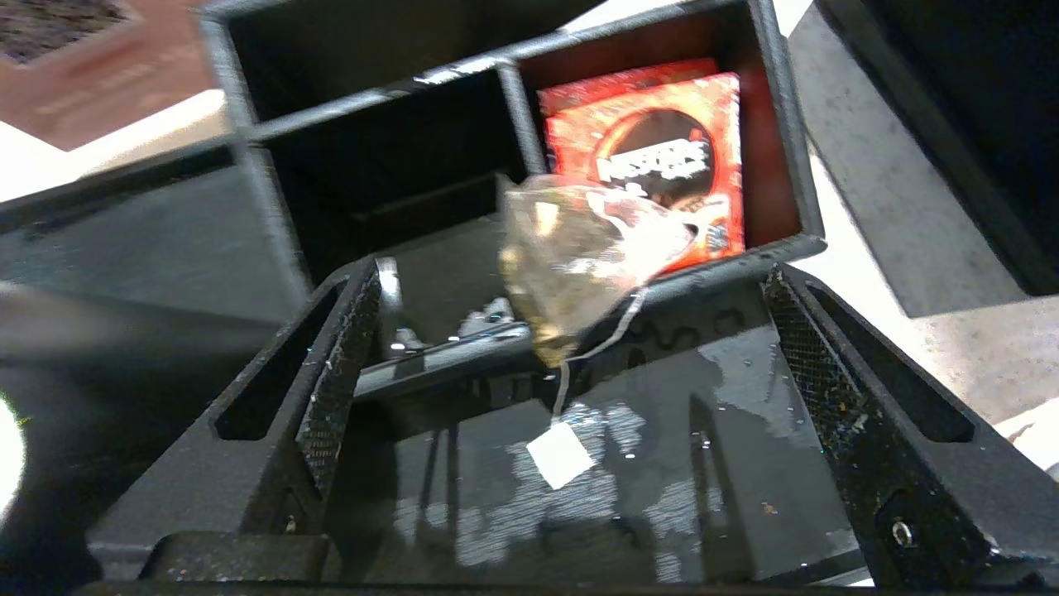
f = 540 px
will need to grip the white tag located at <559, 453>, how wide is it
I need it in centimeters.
About 2.0 centimeters, judging by the image.
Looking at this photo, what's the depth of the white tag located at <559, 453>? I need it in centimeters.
21.6 centimeters, roughly.
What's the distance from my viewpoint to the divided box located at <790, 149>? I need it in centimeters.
Looks like 16.6 centimeters.
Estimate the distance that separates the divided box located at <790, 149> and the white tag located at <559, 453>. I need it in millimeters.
Around 137 millimeters.
